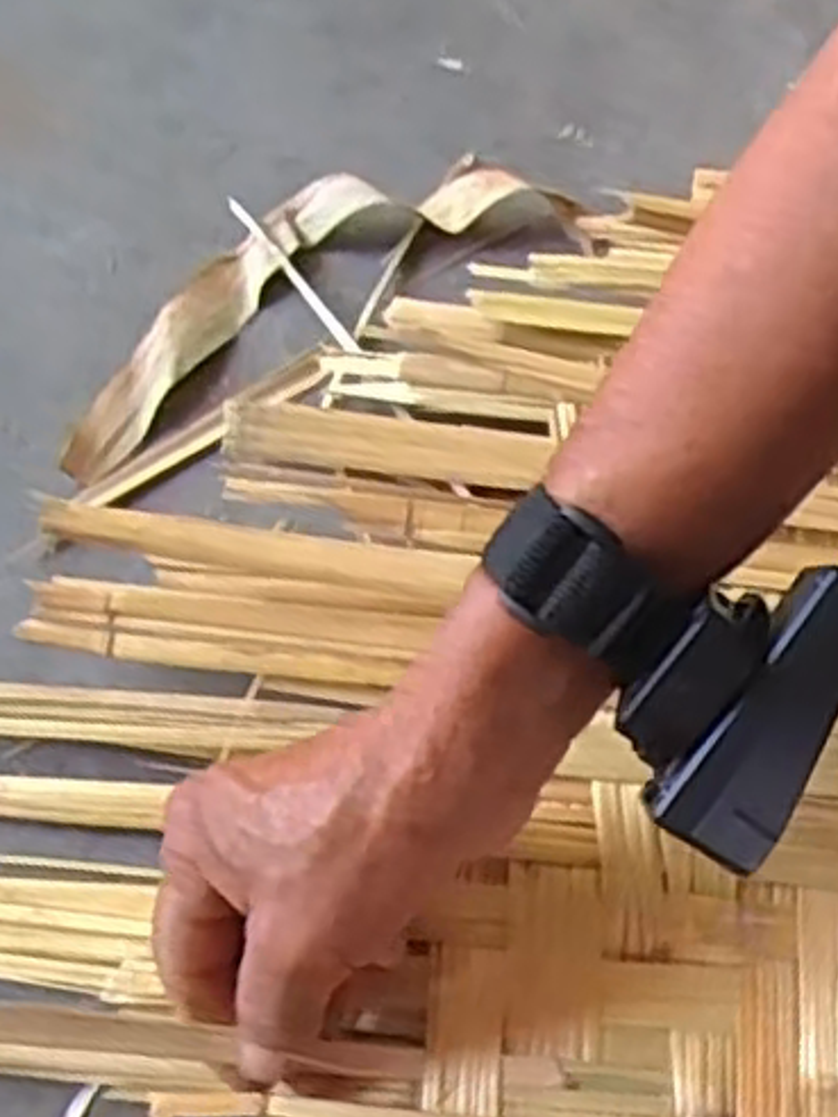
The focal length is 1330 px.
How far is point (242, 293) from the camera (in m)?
0.46
